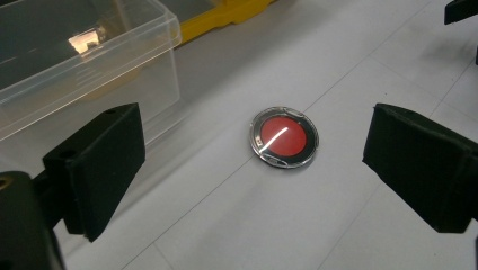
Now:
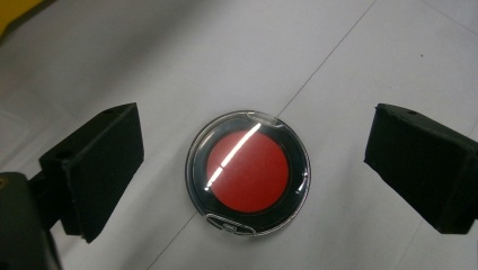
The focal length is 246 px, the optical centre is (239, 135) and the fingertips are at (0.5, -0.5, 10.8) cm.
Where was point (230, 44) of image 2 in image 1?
[274, 76]
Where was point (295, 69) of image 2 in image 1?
[311, 91]
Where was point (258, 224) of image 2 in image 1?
[289, 161]
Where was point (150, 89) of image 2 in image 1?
[228, 94]
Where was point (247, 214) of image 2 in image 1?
[283, 156]
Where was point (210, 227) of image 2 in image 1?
[260, 163]
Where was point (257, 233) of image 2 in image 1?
[288, 165]
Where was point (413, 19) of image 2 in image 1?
[380, 75]
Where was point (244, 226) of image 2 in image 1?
[281, 161]
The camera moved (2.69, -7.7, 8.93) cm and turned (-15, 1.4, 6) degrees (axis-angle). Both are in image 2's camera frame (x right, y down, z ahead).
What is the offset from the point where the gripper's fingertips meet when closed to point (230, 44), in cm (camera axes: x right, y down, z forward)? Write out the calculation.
Same point in image 1: (274, 76)
Lens distortion: small
With the camera's turn undone = (274, 76) rotated by (15, -1.4, -6) degrees = (261, -2)
Shift in y = -2 − 44 = -46 px
Pixels from centre = -2 − 135 = -137 px
Depth = (focal length × move down − pixels from centre × move ahead) ÷ shift = (246 × (-7.7) − (-137) × 8.93) ÷ (-46) = (-1894.2 − (-1223.41)) ÷ (-46) = -670.79 ÷ (-46) = 14.6 cm
Right of the camera = (x − centre x) × depth ÷ focal length = (230 − 239) × 14.6 ÷ 246 = -0.5 cm
Down from the camera = (y − centre y) × depth ÷ focal length = (44 − 135) × 14.6 ÷ 246 = -5.4 cm
From the fingertips = (right, down, depth) − fingertips = (-0.5, -5.4, 14.6) − (0.5, -0.5, 10.8) = (-1.0, -4.9, 3.8) cm
Between the fingers? no
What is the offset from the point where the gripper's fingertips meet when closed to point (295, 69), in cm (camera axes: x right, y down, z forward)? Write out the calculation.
Same point in image 1: (311, 91)
Lens distortion: small
With the camera's turn undone = (311, 91) rotated by (15, -1.4, -6) degrees = (302, 12)
Shift in y = 12 − 69 = -57 px
Pixels from centre = 12 − 135 = -123 px
Depth = (focal length × move down − pixels from centre × move ahead) ÷ shift = (246 × (-7.7) − (-123) × 8.93) ÷ (-57) = (-1894.2 − (-1098.39)) ÷ (-57) = -795.81 ÷ (-57) = 14.0 cm
Right of the camera = (x − centre x) × depth ÷ focal length = (295 − 239) × 14.0 ÷ 246 = 3.2 cm
Down from the camera = (y − centre y) × depth ÷ focal length = (69 − 135) × 14.0 ÷ 246 = -3.8 cm
From the fingertips = (right, down, depth) − fingertips = (3.2, -3.8, 14.0) − (0.5, -0.5, 10.8) = (2.7, -3.3, 3.2) cm
Between the fingers? no
